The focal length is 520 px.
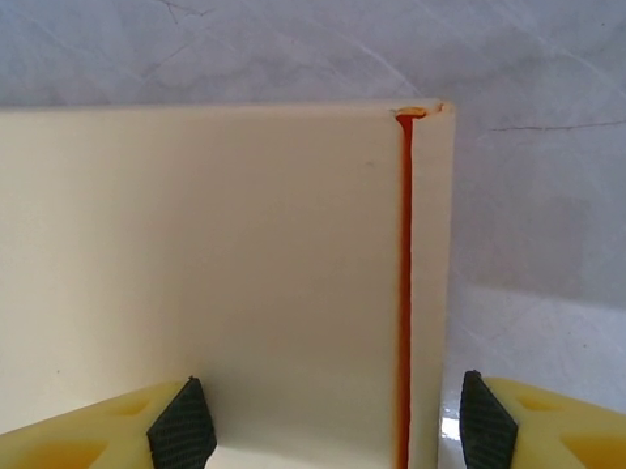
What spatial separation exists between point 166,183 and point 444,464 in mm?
98

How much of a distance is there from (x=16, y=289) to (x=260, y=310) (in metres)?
0.051

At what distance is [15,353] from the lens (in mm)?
105

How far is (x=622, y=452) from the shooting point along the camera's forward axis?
6.8 cm

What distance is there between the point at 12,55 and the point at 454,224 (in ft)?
0.393

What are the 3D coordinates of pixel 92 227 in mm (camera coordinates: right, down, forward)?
(-39, -1, 91)

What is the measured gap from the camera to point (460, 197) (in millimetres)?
111

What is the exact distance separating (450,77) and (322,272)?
0.174 ft

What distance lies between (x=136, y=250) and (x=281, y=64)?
5.3cm

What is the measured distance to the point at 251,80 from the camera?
0.117 metres

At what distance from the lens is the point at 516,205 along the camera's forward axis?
4.27 inches

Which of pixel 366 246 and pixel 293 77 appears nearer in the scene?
pixel 366 246

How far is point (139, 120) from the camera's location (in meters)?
0.084

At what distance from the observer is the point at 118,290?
0.093 meters

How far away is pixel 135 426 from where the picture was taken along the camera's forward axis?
0.073m

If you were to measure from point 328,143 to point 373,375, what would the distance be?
0.038 metres

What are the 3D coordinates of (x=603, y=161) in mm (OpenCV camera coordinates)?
(59, -15, 102)

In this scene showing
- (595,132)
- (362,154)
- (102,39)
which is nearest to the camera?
(362,154)

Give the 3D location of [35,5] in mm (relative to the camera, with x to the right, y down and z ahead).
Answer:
(-69, -57, 127)

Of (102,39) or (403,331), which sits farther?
(102,39)

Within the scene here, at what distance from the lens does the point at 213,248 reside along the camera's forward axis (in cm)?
8.5

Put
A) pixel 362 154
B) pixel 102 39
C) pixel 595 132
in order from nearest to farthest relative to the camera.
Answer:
pixel 362 154, pixel 595 132, pixel 102 39

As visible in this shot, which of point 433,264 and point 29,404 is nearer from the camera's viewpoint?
point 433,264
